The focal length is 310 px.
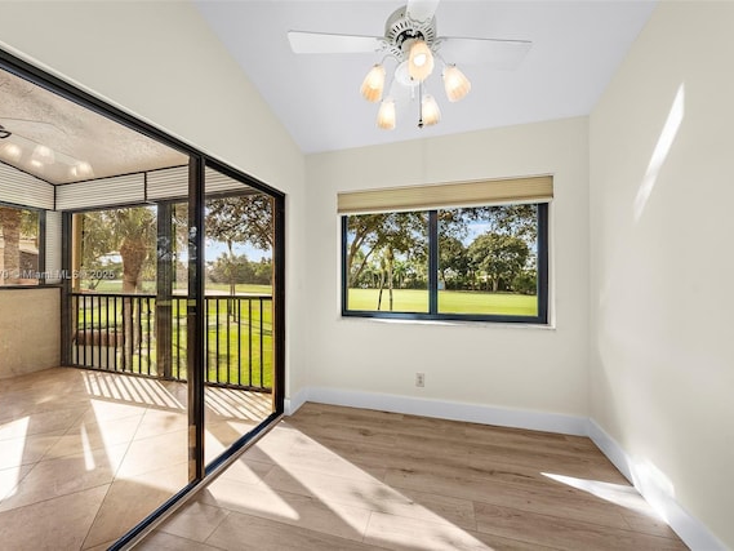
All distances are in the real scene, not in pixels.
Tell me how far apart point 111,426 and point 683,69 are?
3.20 metres

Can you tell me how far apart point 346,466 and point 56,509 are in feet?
4.64

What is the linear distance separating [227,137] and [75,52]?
87cm

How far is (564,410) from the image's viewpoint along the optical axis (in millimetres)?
2490

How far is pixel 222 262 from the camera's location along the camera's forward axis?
2131 mm

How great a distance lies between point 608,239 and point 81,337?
307cm

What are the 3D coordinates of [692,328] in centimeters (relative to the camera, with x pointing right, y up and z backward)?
(151, -25, -147)

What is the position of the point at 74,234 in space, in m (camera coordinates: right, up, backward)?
(-1.23, 0.17, -1.29)

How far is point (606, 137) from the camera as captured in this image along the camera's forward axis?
2.18m

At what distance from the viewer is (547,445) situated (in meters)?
2.30

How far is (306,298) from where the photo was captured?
3079 millimetres

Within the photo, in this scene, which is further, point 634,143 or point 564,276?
point 564,276

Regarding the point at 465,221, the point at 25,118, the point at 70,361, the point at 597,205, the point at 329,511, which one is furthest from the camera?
the point at 465,221

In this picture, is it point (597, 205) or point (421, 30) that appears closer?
point (421, 30)

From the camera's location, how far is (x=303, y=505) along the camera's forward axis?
170 cm

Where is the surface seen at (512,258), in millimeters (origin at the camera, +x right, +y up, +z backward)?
(1276, 146, -2751)

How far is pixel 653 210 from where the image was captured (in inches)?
67.7

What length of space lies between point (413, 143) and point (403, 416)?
7.96 feet

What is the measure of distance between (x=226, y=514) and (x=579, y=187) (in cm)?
321

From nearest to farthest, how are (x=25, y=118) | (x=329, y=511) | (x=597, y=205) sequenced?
(x=25, y=118) → (x=329, y=511) → (x=597, y=205)

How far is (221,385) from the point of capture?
7.58 ft

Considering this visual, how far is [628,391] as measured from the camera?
195 cm

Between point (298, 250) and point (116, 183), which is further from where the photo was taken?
point (298, 250)
